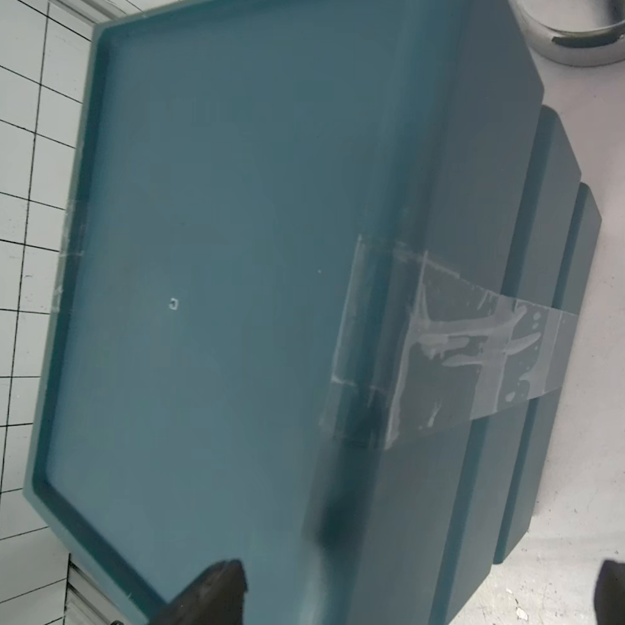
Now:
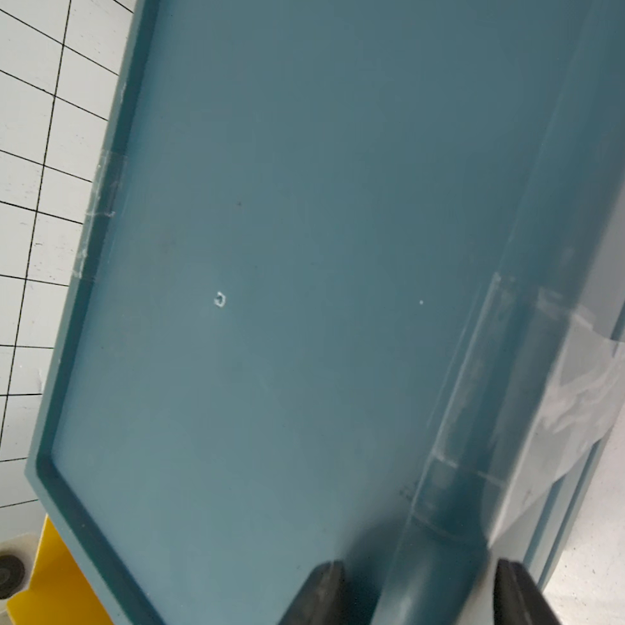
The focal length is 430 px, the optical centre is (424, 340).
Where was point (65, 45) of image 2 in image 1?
[42, 85]
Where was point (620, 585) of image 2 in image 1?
[599, 519]
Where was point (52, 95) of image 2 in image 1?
[32, 133]
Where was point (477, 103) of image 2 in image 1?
[384, 40]
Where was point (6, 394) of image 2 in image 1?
[5, 424]
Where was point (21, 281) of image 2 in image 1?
[14, 313]
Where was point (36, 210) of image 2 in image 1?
[24, 243]
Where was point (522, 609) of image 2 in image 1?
on the gripper
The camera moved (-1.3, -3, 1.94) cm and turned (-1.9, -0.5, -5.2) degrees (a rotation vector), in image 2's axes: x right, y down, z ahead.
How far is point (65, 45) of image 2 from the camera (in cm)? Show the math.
Same point in image 1: (42, 85)
Lens distortion: small, but non-square pixels can throw off triangulation
Depth by eye ≈ 54.6 cm
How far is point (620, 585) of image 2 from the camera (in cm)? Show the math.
Same point in image 1: (599, 519)
Lens distortion: small, but non-square pixels can throw off triangulation
Depth by eye ≈ 26.0 cm
